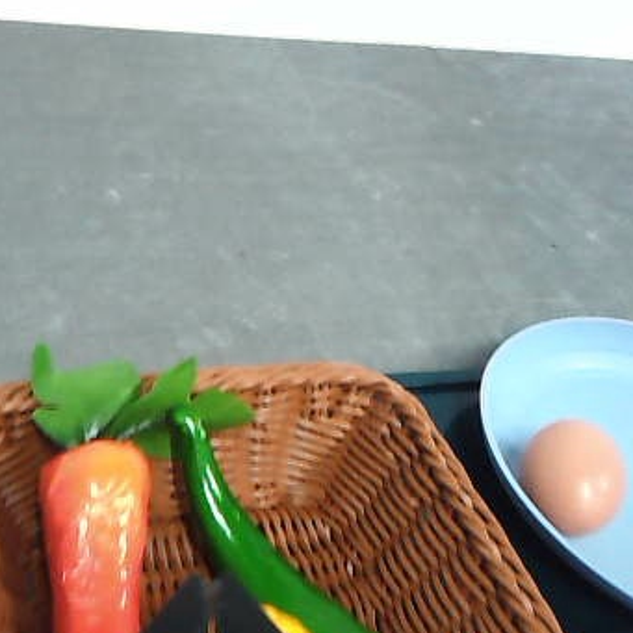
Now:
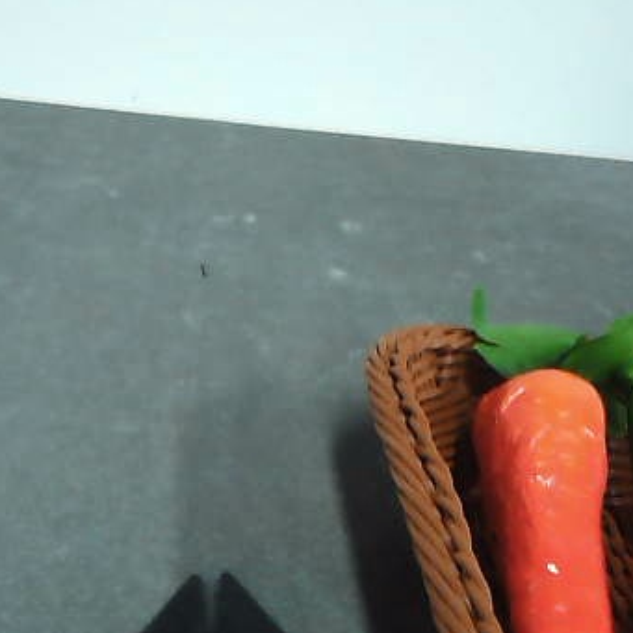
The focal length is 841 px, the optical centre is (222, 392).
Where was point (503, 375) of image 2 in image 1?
[60, 444]
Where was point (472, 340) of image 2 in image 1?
[34, 403]
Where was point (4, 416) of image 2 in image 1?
out of view
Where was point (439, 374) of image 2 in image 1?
[9, 435]
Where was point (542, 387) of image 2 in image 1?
[84, 467]
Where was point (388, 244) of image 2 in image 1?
[18, 188]
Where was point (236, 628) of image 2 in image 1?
on the gripper
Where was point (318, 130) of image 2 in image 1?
out of view
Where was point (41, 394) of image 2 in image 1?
out of view
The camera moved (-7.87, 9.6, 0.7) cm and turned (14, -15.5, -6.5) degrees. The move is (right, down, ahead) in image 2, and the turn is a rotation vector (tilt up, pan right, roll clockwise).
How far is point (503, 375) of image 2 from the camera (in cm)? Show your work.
Same point in image 1: (60, 444)
Lens distortion: small
Without the rotation = (60, 444) rotated by (-14, 15.5, 6.5) degrees = (271, 649)
Disparity in y = 649 - 375 = 274 px
Pixels from centre = 649 - 392 = 257 px
Depth = (focal length * move down - pixels from centre * move ahead) / disparity = (841 * 9.6 - 257 * 0.7) / 274 = (8073.6 - 179.9) / 274 = 7893.7 / 274 = 28.8 cm
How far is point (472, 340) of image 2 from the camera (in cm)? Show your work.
Same point in image 1: (34, 403)
Lens distortion: small
Without the rotation = (34, 403) rotated by (-14, 15.5, 6.5) degrees = (251, 603)
Disparity in y = 603 - 340 = 263 px
Pixels from centre = 603 - 392 = 211 px
Depth = (focal length * move down - pixels from centre * move ahead) / disparity = (841 * 9.6 - 211 * 0.7) / 263 = (8073.6 - 147.7) / 263 = 7925.9 / 263 = 30.1 cm
